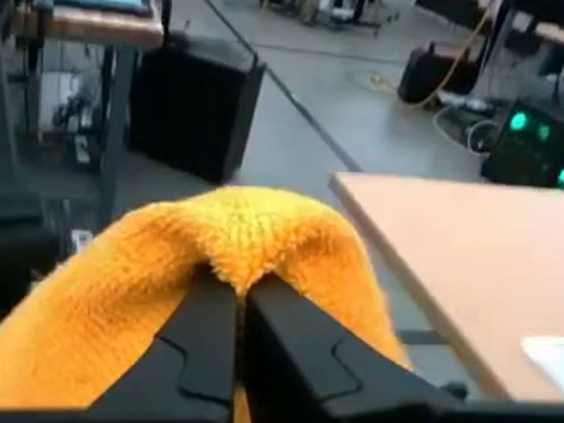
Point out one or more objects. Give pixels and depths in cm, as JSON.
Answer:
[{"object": "orange towel", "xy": [231, 248], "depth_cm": 9.6}]

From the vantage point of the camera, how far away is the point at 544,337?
0.688 meters

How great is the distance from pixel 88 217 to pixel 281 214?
1.954 meters

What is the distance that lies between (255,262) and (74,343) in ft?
0.124

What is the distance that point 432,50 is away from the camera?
4125 millimetres

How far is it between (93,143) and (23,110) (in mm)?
503

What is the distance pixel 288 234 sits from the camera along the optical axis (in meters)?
0.102

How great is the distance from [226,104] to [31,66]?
1.059 metres

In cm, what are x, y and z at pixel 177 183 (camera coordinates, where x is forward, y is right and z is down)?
(243.9, -46.3, -12.5)

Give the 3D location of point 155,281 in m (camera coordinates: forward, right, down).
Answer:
(0.100, -0.023, 0.013)

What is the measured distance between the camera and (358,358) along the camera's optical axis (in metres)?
0.072

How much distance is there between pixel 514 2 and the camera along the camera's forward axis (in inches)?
148.56

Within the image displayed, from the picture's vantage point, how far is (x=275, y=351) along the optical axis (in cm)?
7.6

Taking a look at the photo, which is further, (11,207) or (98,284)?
(11,207)

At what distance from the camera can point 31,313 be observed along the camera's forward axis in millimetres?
105

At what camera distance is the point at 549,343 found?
2.233 feet

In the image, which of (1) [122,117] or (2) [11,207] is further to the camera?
(1) [122,117]

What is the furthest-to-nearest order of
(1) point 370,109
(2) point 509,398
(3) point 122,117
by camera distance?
1. (1) point 370,109
2. (3) point 122,117
3. (2) point 509,398
